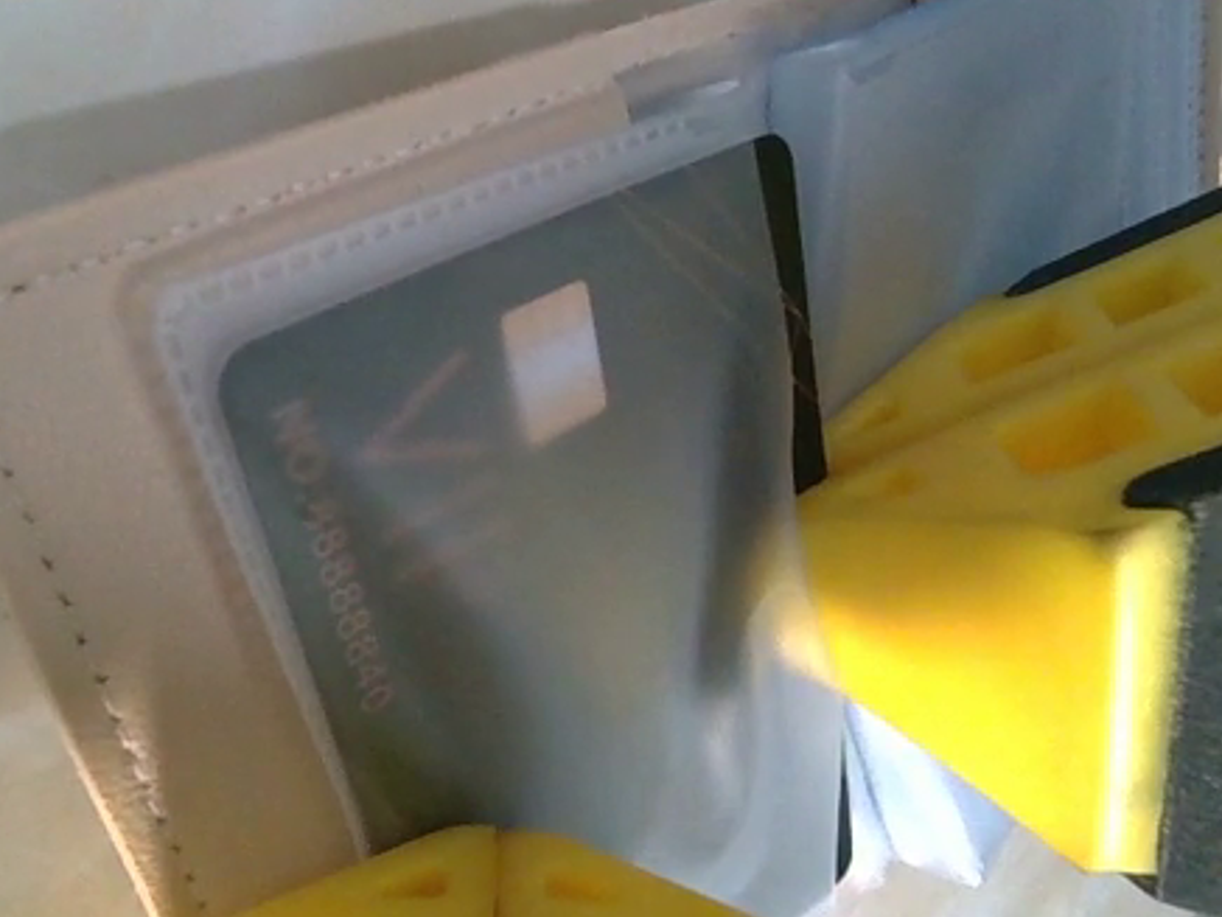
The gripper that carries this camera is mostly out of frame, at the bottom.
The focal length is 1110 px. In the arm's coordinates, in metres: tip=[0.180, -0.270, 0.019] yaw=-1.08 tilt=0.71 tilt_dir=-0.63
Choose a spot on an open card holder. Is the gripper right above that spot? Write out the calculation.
Open card holder: pixel (32, 447)
Going straight down, the gripper lands at: (447, 853)
Gap right in the image: about -0.034 m
Gap up in the image: about 0.040 m
Image right, in the arm's axes = (cos(yaw), sin(yaw)) = (cos(-1.08), sin(-1.08)) = (0.471, -0.882)
Image up, in the arm's axes = (-sin(yaw), cos(yaw)) = (0.882, 0.471)
Move = gap right * image right + gap up * image up = -0.034 * (0.471, -0.882) + 0.040 * (0.882, 0.471) = (0.019, 0.049) m
Goal = tip + move = (0.180, -0.270) + (0.019, 0.049) = (0.199, -0.221) m
Distance to move = sqrt(0.019^2 + 0.049^2) = 0.053 m
Lined up (within 0.02 m)? 0.053 >= 0.02, so no
